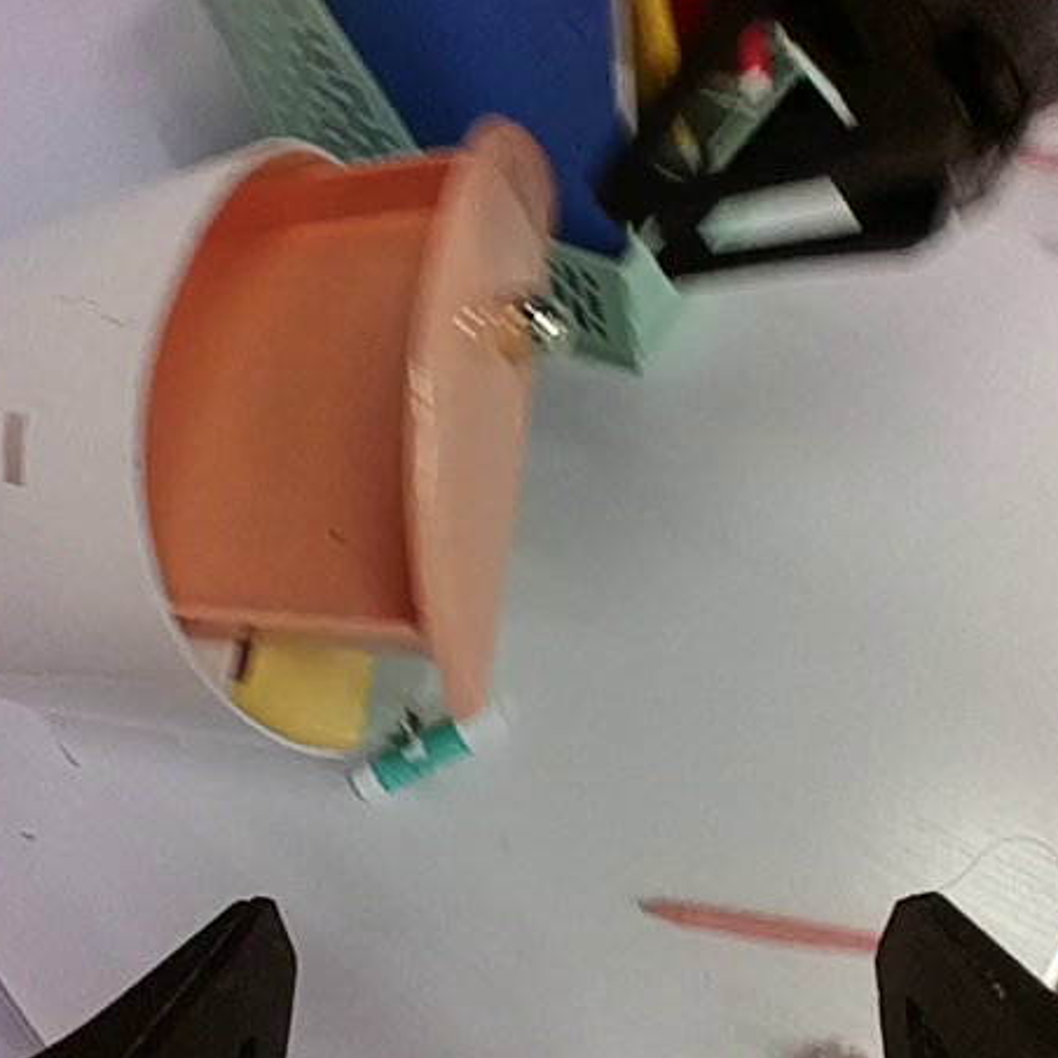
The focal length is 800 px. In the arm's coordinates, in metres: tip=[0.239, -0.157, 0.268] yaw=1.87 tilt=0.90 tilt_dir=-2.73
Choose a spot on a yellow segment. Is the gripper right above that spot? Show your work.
Yellow segment: at (307, 686)
Going straight down, the gripper lands at: (673, 916)
Gap right in the image ≈ -0.115 m
Gap up in the image ≈ 0.076 m
Image right, in the arm's axes = (cos(yaw), sin(yaw)) = (cos(1.87), sin(1.87)) = (-0.295, 0.956)
Image up, in the arm's axes = (-sin(yaw), cos(yaw)) = (-0.956, -0.295)
Move = gap right * image right + gap up * image up = -0.115 * (-0.295, 0.956) + 0.076 * (-0.956, -0.295) = (-0.039, -0.132) m
New position = tip + move = (0.239, -0.157) + (-0.039, -0.132) = (0.200, -0.289) m
Distance to move = sqrt((-0.039)^2 + (-0.132)^2) = 0.138 m
Lined up (within 0.02 m)? 0.138 >= 0.02, so no
